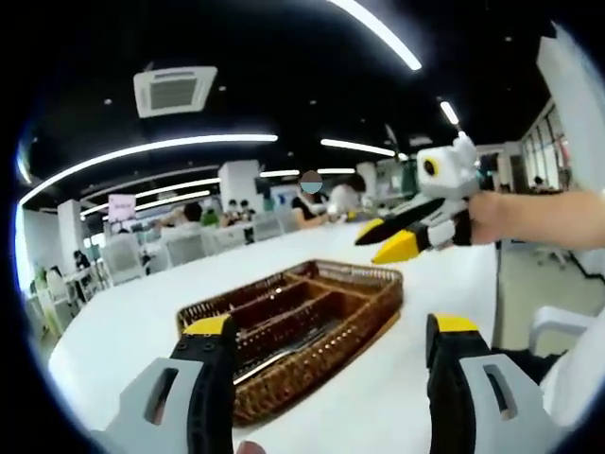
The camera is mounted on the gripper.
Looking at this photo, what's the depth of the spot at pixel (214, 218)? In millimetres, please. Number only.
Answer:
2706
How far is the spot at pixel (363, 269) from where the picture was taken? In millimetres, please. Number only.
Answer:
392
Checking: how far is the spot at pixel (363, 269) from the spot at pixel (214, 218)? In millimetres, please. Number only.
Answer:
2901
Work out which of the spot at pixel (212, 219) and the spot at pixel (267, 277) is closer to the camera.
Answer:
spot at pixel (267, 277)
